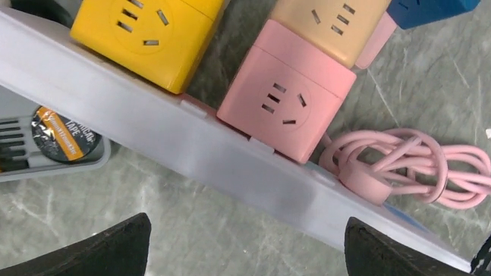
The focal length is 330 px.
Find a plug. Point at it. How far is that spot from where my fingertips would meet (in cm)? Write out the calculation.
Where the fingertips would meet: at (246, 221), depth ≈ 14.9 cm
Plug: at (291, 86), depth ≈ 18.3 cm
Ahead = object depth - fingertip depth = 18.3 - 14.9 = 3.4 cm
Right of the fingertips ≈ 2.3 cm
Down from the fingertips ≈ -7.2 cm
Total distance = sqrt(ahead^2 + right^2 + down^2) = sqrt(3.4^2 + 2.3^2 + (-7.2)^2) = 8.3 cm
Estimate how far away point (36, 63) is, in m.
0.145
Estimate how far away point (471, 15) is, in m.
0.290
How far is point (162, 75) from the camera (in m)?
0.169
